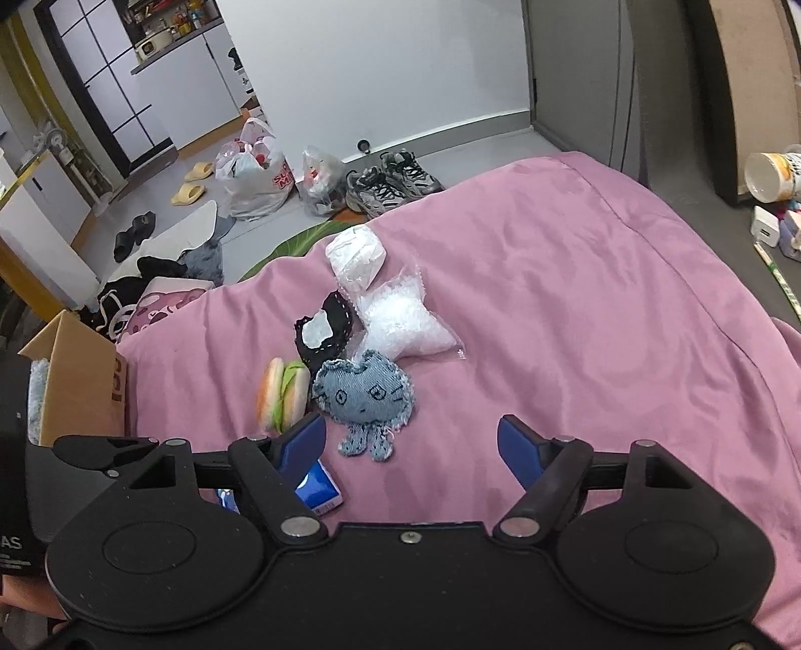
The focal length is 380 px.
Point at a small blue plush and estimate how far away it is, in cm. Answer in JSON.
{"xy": [368, 396], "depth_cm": 21.5}
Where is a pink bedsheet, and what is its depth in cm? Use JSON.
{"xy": [599, 321], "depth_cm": 22.1}
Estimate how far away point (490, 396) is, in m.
0.221
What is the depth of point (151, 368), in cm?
30.4
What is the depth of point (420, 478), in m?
0.206
